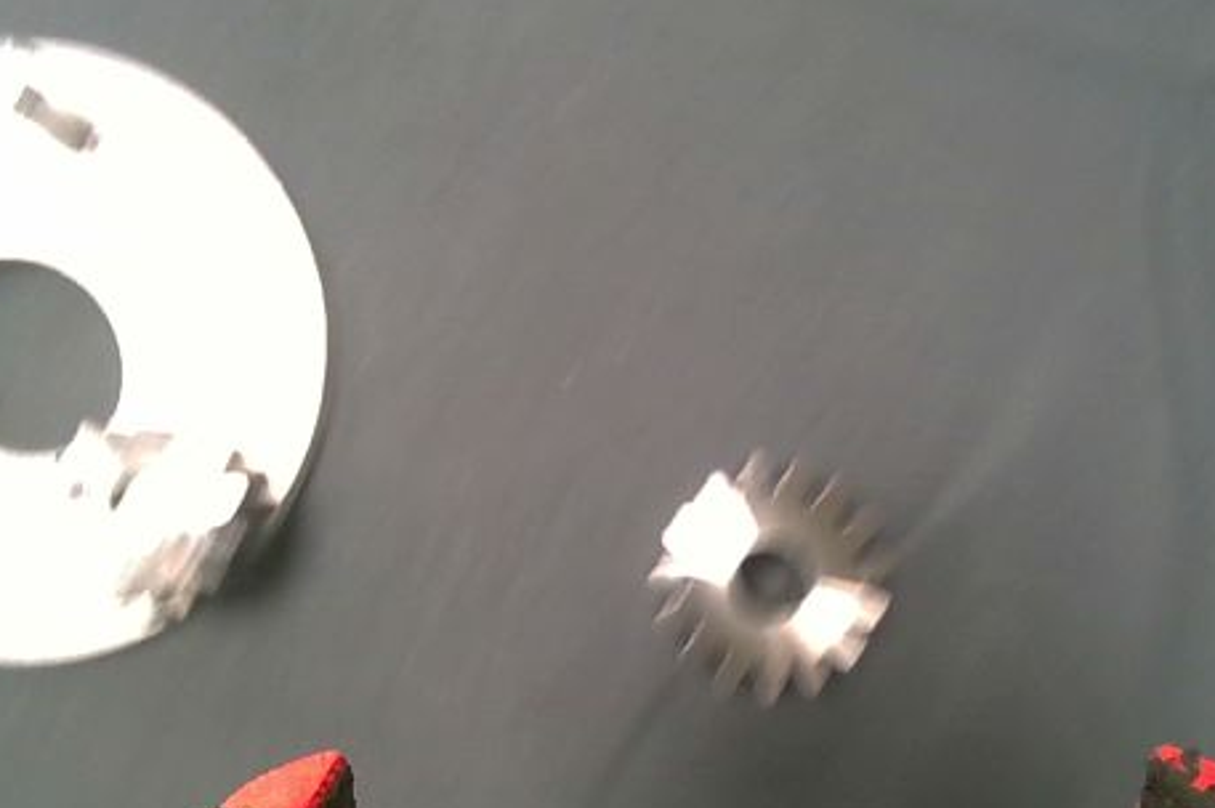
The range from the camera to the smaller gear located at <772, 567> is 23 centimeters.
The smaller gear located at <772, 567> is approximately 5 centimeters in width.
